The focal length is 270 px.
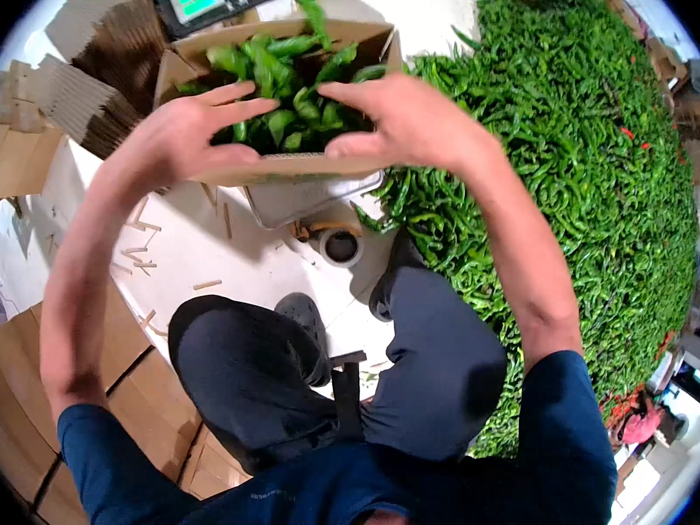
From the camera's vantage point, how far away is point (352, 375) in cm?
48.4

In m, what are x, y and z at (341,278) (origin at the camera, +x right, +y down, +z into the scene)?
(-0.022, 0.040, 0.692)

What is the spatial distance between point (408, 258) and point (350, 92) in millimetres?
496

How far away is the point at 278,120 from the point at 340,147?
79mm

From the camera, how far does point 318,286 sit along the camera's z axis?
2.261 ft

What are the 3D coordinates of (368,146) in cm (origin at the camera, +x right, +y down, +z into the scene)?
(1.7, -10.4, 22.4)

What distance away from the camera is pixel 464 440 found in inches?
9.63

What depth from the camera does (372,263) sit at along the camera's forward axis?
69.0cm

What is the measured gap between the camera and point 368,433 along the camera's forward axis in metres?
0.350

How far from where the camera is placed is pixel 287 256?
66.3 centimetres

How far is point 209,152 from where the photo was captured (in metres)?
0.204

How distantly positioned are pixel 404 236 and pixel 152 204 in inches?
27.21

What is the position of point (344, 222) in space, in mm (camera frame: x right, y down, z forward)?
(-13, -93, 620)

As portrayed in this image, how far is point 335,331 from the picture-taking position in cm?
72.5

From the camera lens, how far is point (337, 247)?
632 millimetres
